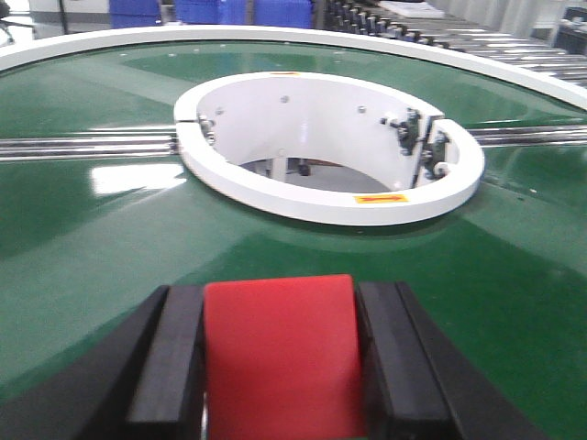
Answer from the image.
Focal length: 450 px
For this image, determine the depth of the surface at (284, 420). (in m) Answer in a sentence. The camera sees the surface at (284, 420) at a depth of 0.105 metres.
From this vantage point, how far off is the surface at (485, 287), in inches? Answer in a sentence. Seen from the camera, the surface at (485, 287) lies at a depth of 22.8 inches.
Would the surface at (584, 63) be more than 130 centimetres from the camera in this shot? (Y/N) Y
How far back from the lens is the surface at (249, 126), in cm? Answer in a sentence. In camera coordinates, the surface at (249, 126) has a depth of 117.5 centimetres.
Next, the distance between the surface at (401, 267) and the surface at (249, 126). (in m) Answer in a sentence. The 3D distance between the surface at (401, 267) and the surface at (249, 126) comes to 0.685 metres.
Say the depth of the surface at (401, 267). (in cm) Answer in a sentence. The depth of the surface at (401, 267) is 60.0 centimetres.
